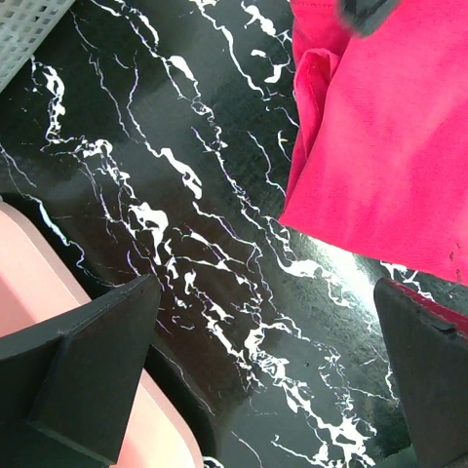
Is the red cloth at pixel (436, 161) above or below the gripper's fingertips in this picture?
In the picture, the red cloth at pixel (436, 161) is above the gripper's fingertips.
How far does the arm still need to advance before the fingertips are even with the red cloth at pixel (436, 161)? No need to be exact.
Roughly 4 in ahead of the tips.
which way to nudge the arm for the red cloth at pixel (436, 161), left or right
Right, I think.
